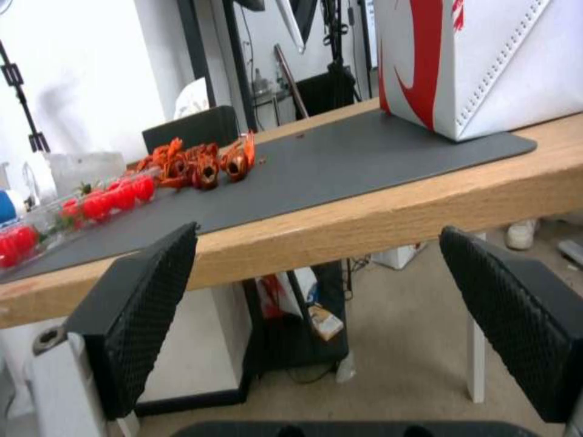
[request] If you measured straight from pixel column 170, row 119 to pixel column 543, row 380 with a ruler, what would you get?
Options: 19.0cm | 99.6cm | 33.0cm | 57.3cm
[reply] 99.6cm
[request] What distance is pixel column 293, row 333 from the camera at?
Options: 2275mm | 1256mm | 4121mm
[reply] 1256mm
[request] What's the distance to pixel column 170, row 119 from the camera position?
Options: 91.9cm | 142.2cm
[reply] 91.9cm
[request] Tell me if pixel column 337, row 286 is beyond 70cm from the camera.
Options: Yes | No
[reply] Yes
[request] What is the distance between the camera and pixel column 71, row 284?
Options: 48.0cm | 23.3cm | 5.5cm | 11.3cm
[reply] 23.3cm
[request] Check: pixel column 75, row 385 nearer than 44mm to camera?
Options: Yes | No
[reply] No
